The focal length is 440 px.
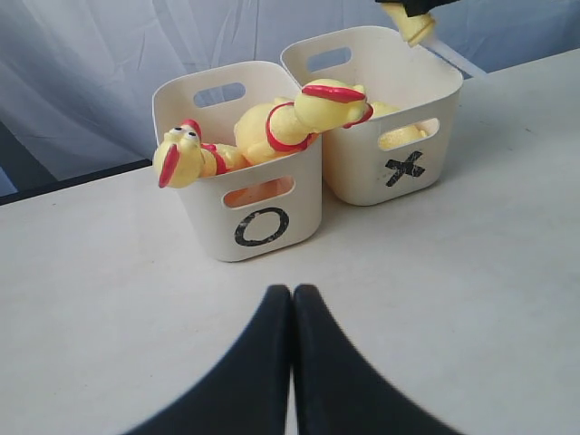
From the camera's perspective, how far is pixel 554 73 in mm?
788

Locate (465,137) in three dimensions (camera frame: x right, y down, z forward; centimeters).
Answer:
(26.8, -9.1, 68.1)

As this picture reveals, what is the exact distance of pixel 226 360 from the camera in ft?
0.264

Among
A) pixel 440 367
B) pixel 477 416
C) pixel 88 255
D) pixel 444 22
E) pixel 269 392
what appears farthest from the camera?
pixel 444 22

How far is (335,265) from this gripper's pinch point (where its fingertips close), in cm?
41.0

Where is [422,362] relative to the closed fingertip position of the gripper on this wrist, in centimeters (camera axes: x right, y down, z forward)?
(12.4, 12.4, 30.4)

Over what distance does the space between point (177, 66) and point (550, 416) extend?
28.08 inches

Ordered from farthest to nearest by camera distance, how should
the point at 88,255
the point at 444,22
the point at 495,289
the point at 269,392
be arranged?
the point at 444,22, the point at 88,255, the point at 495,289, the point at 269,392

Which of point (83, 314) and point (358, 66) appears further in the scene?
point (358, 66)

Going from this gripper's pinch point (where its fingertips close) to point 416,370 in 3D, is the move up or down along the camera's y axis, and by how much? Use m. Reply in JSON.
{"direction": "down", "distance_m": 0.129}

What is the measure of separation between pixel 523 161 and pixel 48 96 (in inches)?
32.05

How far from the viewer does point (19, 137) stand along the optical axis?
0.909m

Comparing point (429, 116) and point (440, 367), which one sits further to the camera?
point (429, 116)

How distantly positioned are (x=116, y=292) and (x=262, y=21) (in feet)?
1.634

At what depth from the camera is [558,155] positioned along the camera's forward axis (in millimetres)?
624

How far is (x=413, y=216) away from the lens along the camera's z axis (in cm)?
56.8

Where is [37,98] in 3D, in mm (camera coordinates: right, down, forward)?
(-473, -186, 848)

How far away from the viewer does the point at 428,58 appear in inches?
23.05

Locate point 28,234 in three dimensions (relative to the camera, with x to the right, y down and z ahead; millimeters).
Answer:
(-362, 51, 627)

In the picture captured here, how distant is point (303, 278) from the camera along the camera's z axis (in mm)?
513

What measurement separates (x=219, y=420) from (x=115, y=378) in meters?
0.445

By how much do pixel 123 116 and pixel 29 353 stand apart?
1.617ft

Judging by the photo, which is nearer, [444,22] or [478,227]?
[478,227]

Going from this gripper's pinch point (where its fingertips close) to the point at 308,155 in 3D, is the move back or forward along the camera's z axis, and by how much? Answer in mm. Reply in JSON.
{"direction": "forward", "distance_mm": 343}

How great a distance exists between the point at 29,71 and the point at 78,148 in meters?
0.216

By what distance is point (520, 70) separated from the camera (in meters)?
0.813

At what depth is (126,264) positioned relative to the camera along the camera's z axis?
56.3 cm
